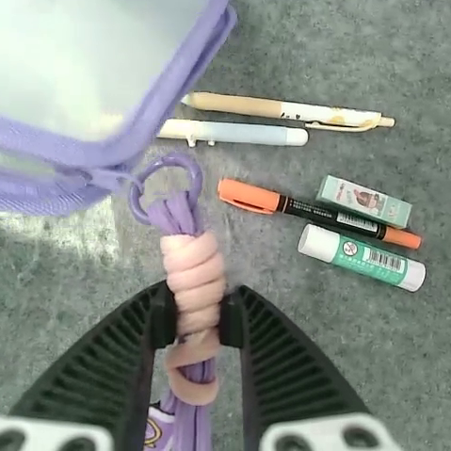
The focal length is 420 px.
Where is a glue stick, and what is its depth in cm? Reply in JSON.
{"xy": [362, 258], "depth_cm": 26.9}
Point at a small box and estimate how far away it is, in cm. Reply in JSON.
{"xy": [363, 201], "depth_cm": 27.1}
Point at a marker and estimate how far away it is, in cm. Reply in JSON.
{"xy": [314, 212], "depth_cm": 27.7}
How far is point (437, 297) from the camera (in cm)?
29.0
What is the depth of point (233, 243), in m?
0.284
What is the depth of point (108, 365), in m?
0.094
